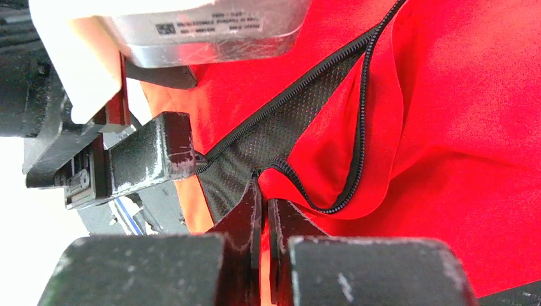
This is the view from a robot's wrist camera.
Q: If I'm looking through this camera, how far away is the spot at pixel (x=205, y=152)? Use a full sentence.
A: The distance from the camera to the spot at pixel (x=205, y=152) is 20.5 centimetres.
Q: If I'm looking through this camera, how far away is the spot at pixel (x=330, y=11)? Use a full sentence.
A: The distance from the camera to the spot at pixel (x=330, y=11) is 16.5 centimetres.
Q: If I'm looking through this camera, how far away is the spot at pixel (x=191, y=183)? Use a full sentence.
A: The distance from the camera to the spot at pixel (x=191, y=183) is 21.0 centimetres.
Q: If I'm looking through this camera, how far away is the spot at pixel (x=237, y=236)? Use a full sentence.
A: The distance from the camera to the spot at pixel (x=237, y=236) is 7.6 centimetres.
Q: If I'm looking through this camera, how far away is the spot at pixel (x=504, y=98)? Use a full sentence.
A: The distance from the camera to the spot at pixel (x=504, y=98) is 12.4 centimetres.
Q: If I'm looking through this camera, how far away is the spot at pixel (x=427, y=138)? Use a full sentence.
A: The distance from the camera to the spot at pixel (x=427, y=138) is 13.5 centimetres.
